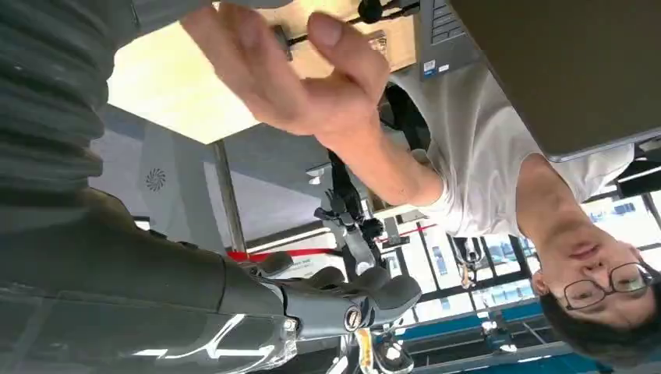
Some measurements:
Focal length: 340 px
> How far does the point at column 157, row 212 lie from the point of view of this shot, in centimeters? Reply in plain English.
Somewhere near 132.8cm.
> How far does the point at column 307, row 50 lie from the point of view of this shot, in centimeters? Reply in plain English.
Roughly 41.2cm from the viewpoint.
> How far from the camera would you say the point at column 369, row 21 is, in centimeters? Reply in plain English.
That's 35.2cm.
